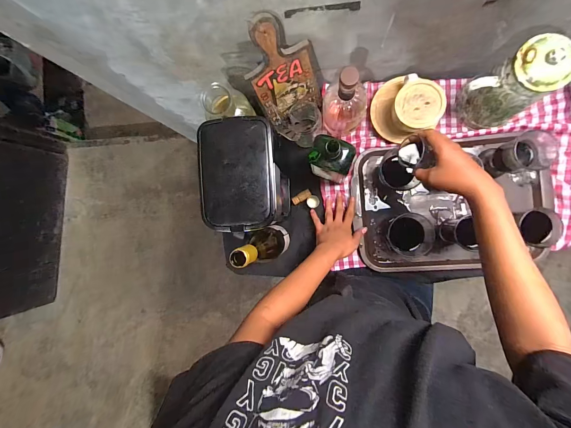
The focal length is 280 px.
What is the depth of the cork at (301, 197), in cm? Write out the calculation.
Edges: (292, 202), (310, 192)
Actual span ≈ 5.5 cm
Span in pixels = √((310 - 292)² + (202 - 192)²) = 21 px
Depth = focal length × actual span / span in pixels = 280 × 5.5 / 21 = 73.3 cm
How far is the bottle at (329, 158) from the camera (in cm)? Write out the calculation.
Edges: (310, 151), (351, 166)
Actual span ≈ 9.5 cm
Span in pixels = √((351 - 310)² + (166 - 151)²) = 44 px
Depth = focal length × actual span / span in pixels = 280 × 9.5 / 44 = 60.5 cm
